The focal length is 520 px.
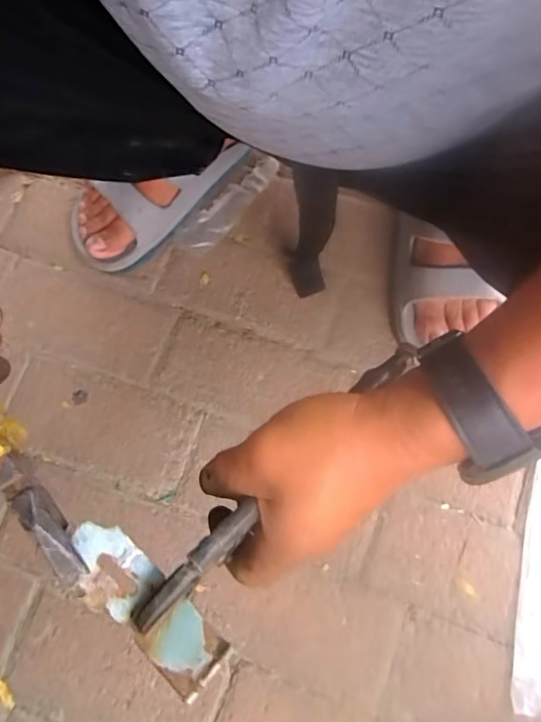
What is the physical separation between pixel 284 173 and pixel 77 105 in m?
0.275

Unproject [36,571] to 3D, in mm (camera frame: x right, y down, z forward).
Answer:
(-225, 203, 505)

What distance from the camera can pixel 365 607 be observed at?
1.642 feet

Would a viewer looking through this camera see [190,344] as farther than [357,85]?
Yes

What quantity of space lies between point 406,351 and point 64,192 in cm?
47.4

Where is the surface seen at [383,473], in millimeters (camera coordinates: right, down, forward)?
(52, 52, 241)

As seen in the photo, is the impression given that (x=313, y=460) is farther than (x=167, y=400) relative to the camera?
No

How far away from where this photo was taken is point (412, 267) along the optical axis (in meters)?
0.548

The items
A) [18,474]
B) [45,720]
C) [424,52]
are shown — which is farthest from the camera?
[45,720]

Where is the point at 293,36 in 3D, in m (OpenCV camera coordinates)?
(0.008, -0.118, 0.184)

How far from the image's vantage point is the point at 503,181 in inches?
17.78

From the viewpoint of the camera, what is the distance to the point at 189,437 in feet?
1.784

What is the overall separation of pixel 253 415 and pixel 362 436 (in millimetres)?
315

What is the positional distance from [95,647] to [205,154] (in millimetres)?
496

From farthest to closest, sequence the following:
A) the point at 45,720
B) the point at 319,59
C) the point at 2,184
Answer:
1. the point at 2,184
2. the point at 45,720
3. the point at 319,59

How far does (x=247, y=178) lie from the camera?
617mm

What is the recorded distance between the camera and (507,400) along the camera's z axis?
8.53 inches

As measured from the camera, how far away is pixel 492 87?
0.695 ft

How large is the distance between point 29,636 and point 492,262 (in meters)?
0.543

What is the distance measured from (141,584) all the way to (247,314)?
14.20 inches

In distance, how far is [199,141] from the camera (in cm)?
53.3

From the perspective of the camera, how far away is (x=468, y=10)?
158mm

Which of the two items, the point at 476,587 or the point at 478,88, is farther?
the point at 476,587
